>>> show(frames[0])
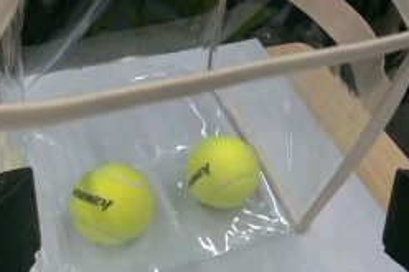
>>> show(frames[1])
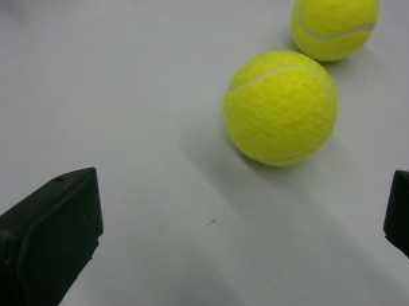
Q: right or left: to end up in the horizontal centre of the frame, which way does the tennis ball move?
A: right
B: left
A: B
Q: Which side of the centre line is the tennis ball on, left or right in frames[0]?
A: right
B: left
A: B
